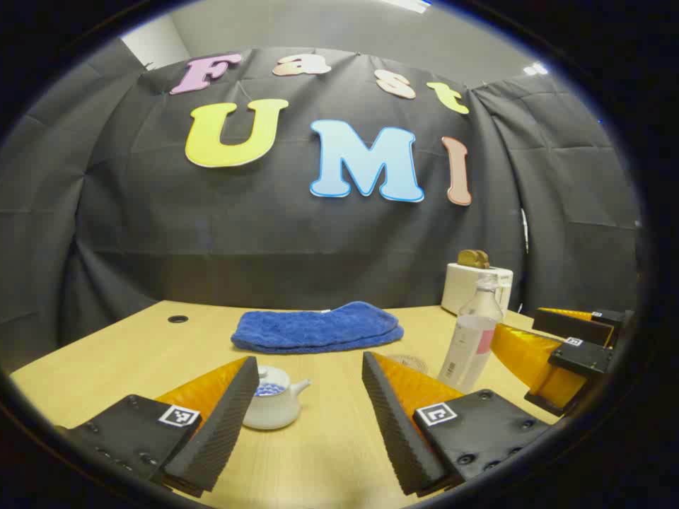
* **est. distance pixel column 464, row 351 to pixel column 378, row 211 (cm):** 54.4
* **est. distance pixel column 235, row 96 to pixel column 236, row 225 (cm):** 59.1
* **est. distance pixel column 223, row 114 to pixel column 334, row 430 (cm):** 96.1
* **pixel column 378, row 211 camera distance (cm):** 68.8
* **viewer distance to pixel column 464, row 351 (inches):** 8.8
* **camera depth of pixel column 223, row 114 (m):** 0.568
